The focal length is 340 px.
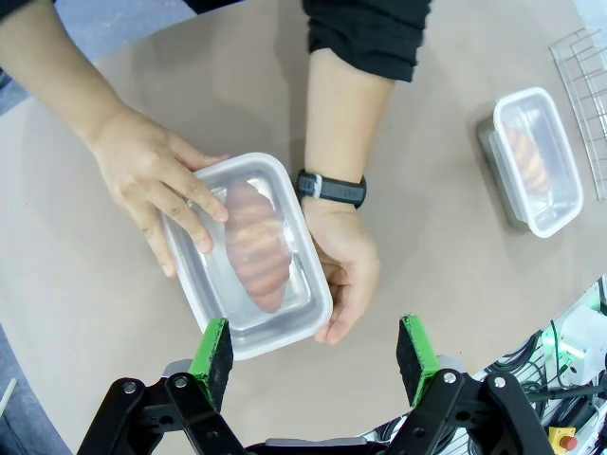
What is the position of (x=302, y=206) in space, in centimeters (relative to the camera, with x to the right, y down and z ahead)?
(-0.2, -2.6, 33.7)

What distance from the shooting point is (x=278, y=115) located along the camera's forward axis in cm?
37.9

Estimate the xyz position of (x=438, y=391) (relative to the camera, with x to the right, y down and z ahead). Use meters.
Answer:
(0.038, 0.045, 0.084)

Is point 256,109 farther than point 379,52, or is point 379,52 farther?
point 256,109

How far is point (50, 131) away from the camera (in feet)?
1.121

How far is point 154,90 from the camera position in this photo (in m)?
0.359

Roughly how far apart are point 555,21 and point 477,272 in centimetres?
52.1

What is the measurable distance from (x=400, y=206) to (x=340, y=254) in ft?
0.418

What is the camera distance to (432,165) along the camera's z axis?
40.6 centimetres

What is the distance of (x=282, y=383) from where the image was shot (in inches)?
15.43

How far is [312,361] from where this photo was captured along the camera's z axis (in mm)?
396

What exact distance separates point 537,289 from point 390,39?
424 mm

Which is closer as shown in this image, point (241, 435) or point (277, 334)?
point (277, 334)

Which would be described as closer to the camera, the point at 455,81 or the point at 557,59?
the point at 455,81

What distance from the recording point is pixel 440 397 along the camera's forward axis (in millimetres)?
81

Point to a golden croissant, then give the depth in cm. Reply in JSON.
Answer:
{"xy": [257, 249], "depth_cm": 34.5}

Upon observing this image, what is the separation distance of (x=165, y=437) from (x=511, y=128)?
613 mm

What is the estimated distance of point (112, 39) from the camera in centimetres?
112.5
